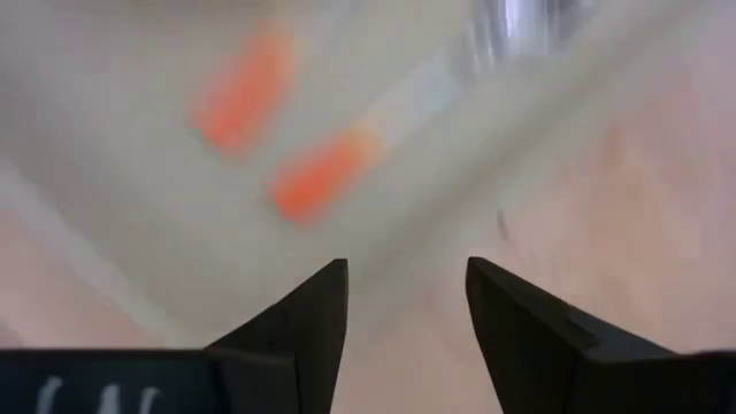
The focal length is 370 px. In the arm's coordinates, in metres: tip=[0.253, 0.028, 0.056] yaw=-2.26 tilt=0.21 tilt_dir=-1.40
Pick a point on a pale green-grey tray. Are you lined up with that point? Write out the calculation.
Pale green-grey tray: pixel (127, 197)
Where the gripper would land: (373, 224)
Offset right in the image: about -0.101 m
Offset up in the image: about 0.014 m
Image right, in the arm's axes = (cos(yaw), sin(yaw)) = (cos(-2.26), sin(-2.26)) = (-0.636, -0.772)
Image up, in the arm's axes = (-sin(yaw), cos(yaw)) = (0.772, -0.636)
Move = offset right * image right + offset up * image up = -0.101 * (-0.636, -0.772) + 0.014 * (0.772, -0.636) = (0.075, 0.069) m
New position = tip + move = (0.253, 0.028) + (0.075, 0.069) = (0.328, 0.097) m
Distance to move = sqrt(0.075^2 + 0.069^2) = 0.102 m
Lined up (within 0.02 m)? 0.102 >= 0.02, so no
